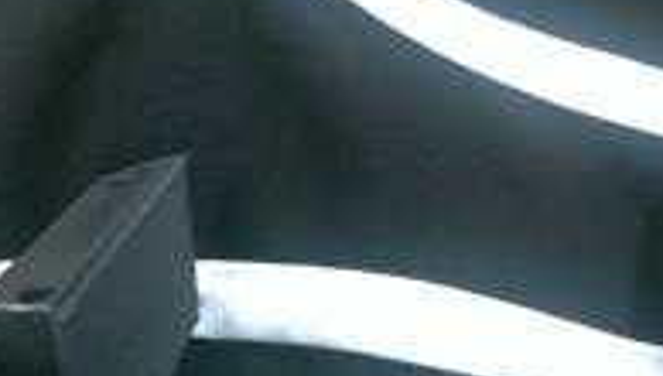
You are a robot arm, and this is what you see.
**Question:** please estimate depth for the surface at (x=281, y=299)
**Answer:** about 10.1 cm

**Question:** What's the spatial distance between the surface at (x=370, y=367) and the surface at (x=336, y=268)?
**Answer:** about 1.5 cm

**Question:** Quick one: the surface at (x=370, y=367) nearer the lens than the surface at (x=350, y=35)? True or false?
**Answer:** true

